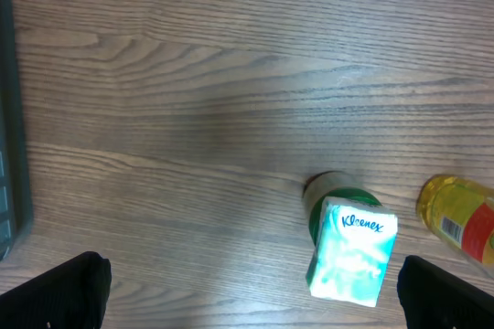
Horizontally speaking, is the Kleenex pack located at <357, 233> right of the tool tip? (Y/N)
Y.
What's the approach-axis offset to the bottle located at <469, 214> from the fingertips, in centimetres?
About 13.0 centimetres.
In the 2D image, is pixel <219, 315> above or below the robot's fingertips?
Below.
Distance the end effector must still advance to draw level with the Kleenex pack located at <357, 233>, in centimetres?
About 10.0 centimetres.
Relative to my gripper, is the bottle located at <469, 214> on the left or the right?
Right.
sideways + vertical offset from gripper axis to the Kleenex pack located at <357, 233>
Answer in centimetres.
7.8 centimetres to the right, then 6.6 centimetres down.
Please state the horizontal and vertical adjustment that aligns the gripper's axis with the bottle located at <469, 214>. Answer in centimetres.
18.2 centimetres to the right, then 7.1 centimetres down.
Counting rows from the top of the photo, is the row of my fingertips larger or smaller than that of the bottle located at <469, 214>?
Larger.
